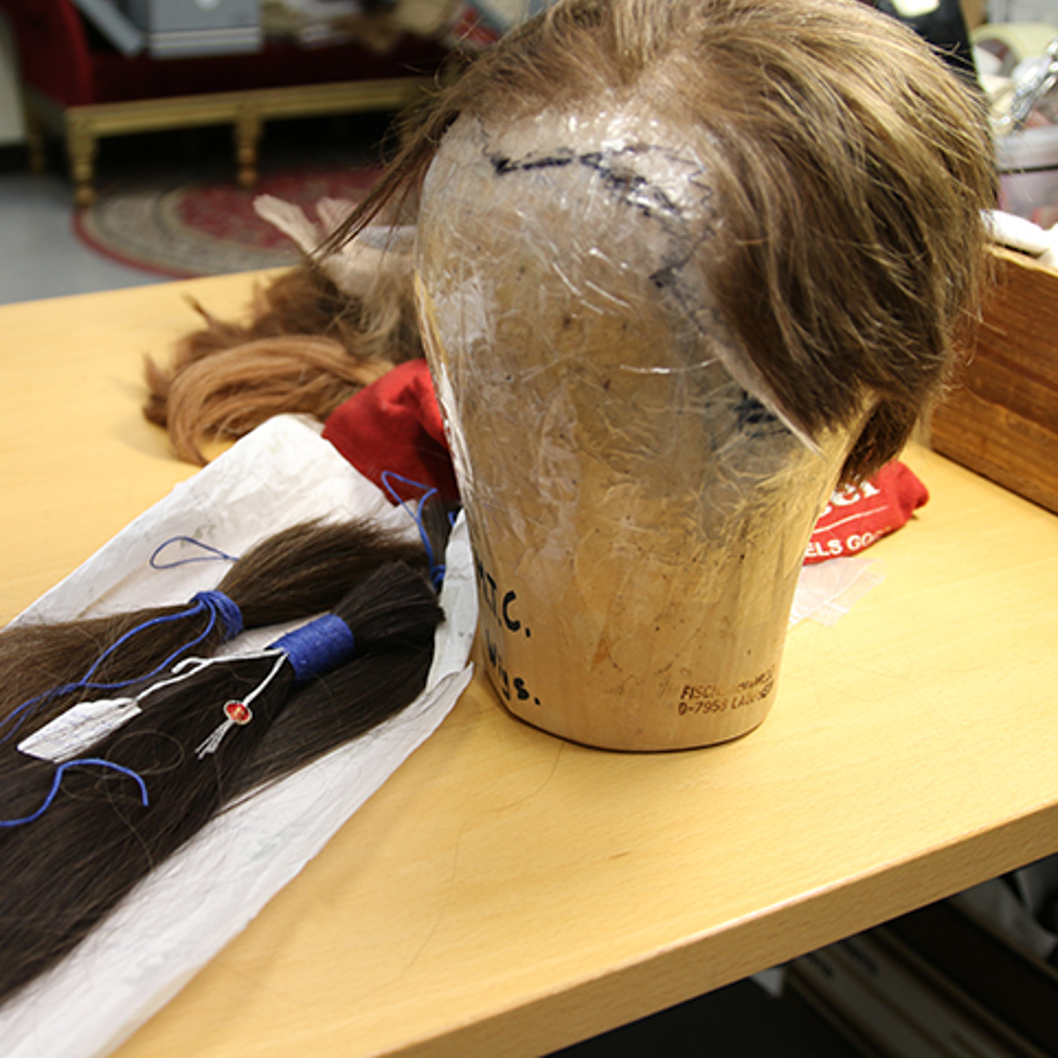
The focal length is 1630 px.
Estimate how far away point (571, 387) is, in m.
0.581
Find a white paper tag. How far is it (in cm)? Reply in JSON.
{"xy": [77, 729], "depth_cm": 62.4}
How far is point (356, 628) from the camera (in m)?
0.697
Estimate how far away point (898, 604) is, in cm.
77.7
